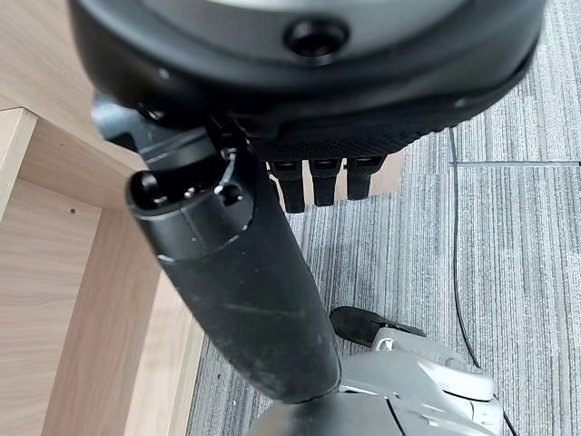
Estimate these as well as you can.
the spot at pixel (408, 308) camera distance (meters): 0.560
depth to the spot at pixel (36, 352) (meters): 0.584
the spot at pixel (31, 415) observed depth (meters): 0.576
